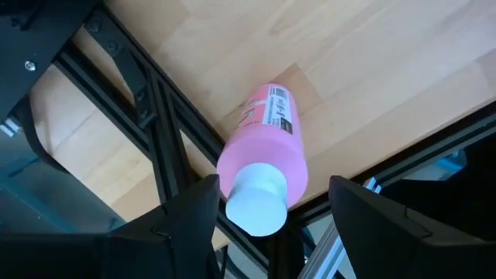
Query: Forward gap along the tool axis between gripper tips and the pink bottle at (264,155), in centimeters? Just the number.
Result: 1.9
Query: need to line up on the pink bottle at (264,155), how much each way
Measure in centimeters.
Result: left: 0.3, up: 0.6
